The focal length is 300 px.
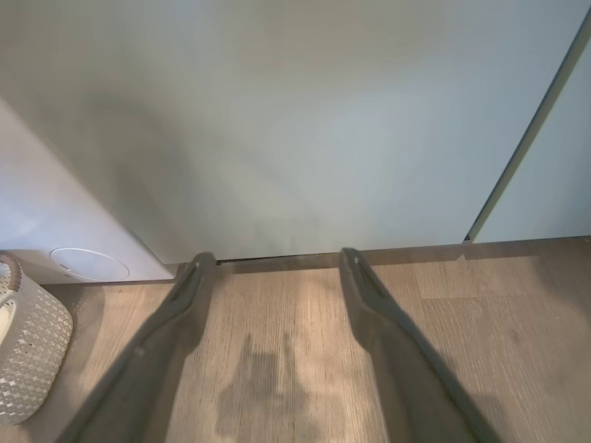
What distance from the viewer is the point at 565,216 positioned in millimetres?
357

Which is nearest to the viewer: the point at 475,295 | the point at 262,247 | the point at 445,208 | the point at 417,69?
the point at 417,69

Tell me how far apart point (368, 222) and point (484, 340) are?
239 millimetres

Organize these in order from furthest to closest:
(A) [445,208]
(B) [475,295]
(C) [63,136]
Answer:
(B) [475,295] > (A) [445,208] > (C) [63,136]

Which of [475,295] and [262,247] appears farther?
[475,295]

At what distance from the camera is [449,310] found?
43.7 cm

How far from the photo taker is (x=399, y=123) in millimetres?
247

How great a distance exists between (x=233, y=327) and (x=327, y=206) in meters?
0.250

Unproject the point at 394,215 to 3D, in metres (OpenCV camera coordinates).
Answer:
(0.112, -0.006, 0.344)

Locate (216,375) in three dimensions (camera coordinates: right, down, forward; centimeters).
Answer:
(-11.1, 21.6, 40.9)

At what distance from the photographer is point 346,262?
10.1 centimetres

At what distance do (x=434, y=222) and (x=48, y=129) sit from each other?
1.309 feet

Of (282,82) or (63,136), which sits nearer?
(282,82)

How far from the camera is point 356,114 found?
0.779 ft

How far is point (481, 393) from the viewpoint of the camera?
1.219 feet

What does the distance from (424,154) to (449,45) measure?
0.310 feet

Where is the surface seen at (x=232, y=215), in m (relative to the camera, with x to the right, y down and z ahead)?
(-0.072, -0.006, 0.335)

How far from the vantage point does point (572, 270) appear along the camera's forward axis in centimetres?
45.3

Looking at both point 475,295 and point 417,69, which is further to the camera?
point 475,295

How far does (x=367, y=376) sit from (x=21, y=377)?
45.6cm

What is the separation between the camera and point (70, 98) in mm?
212

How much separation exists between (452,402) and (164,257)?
1.337 feet

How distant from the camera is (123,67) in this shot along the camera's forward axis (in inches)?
7.73
